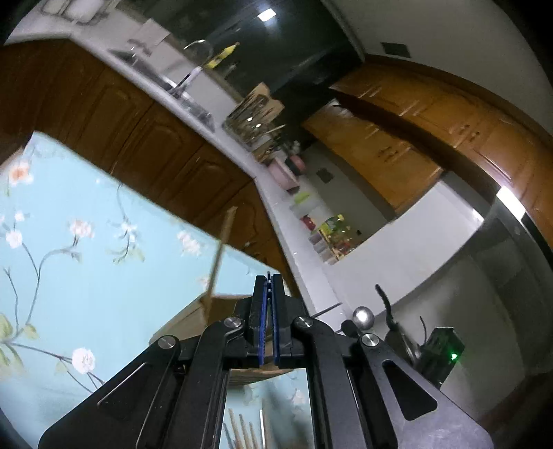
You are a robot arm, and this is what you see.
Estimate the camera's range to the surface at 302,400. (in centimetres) around 36.3 centimetres
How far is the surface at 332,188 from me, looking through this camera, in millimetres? around 1558 millimetres
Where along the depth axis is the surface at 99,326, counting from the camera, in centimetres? around 18.2 centimetres
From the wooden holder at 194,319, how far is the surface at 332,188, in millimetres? around 1536 millimetres
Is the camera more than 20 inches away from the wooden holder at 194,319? no
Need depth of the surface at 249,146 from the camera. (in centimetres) around 152.5 centimetres
